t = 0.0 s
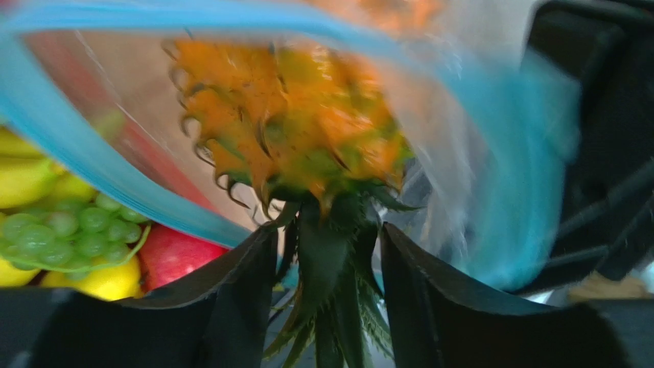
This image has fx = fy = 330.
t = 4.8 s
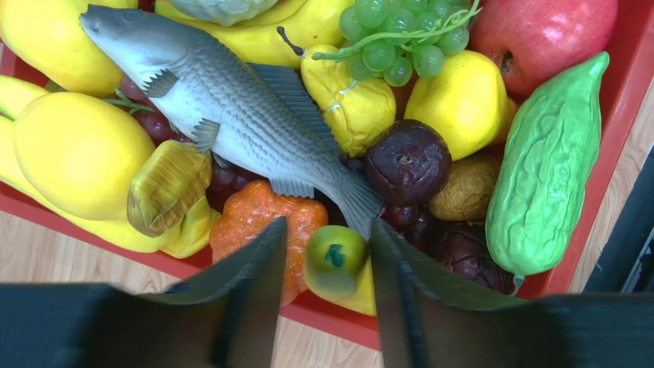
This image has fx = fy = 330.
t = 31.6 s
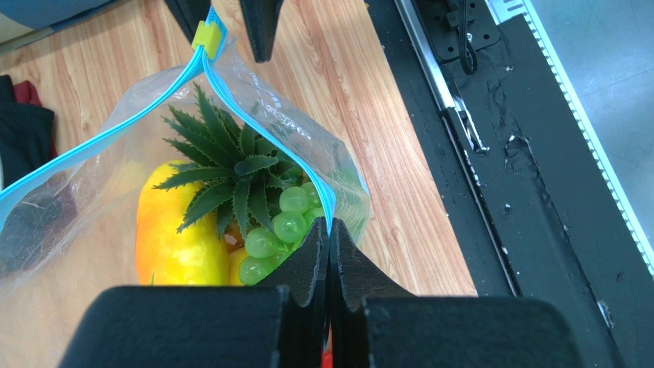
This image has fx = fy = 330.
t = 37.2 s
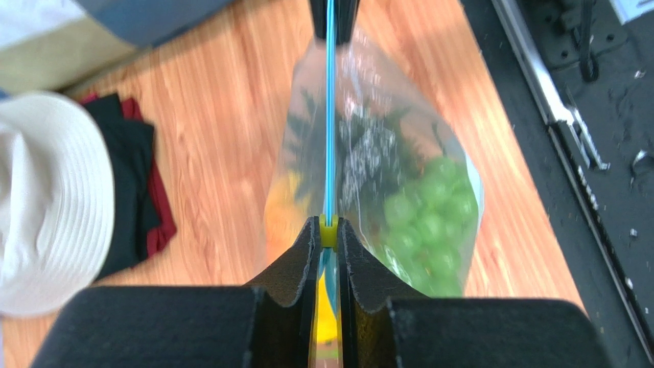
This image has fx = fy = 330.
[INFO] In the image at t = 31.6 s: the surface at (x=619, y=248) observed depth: 12.5 inches.
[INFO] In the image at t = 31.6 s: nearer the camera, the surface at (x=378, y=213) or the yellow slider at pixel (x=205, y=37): The yellow slider at pixel (x=205, y=37).
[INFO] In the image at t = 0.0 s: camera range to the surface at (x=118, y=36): 12.2 inches.
